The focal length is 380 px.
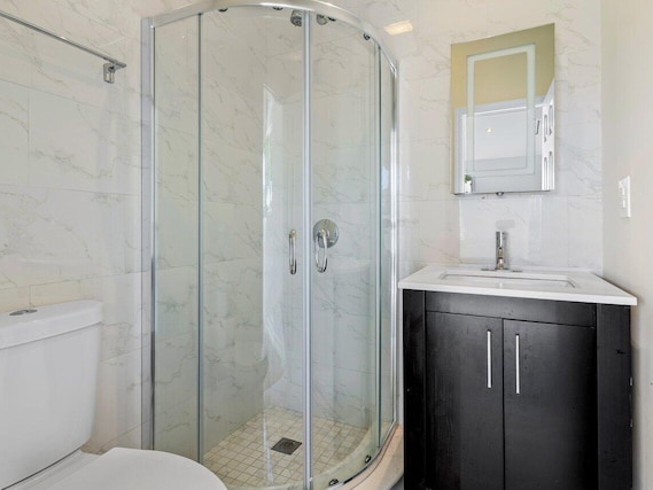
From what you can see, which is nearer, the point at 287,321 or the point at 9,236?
the point at 9,236

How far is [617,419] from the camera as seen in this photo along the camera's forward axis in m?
1.13

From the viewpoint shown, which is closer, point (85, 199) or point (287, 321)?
point (85, 199)

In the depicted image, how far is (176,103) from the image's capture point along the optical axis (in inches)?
62.1

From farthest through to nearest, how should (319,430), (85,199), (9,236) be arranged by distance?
(319,430)
(85,199)
(9,236)

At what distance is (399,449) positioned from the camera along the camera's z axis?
5.73 ft

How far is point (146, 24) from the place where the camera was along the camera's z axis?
60.7 inches

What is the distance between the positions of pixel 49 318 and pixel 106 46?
3.25 ft

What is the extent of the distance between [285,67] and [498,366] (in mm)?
1373

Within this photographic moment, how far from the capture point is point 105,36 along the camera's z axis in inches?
54.4

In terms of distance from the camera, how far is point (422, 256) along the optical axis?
1929mm

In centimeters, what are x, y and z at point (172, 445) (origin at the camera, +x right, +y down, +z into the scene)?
(-64, 83, 158)

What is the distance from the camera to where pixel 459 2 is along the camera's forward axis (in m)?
1.87

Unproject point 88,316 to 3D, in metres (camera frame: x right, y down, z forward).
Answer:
(-0.72, 0.22, 1.15)

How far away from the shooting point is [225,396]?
1639 mm

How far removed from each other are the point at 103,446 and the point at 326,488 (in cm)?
84

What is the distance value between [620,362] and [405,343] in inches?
24.7

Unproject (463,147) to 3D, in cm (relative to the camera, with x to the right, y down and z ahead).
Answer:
(64, -46, 182)

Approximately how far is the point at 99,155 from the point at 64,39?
1.21 feet

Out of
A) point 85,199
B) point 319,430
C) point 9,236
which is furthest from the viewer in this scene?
point 319,430

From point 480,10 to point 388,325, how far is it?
1.59 meters

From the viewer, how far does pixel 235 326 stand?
163 centimetres

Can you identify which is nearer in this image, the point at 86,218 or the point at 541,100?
the point at 86,218
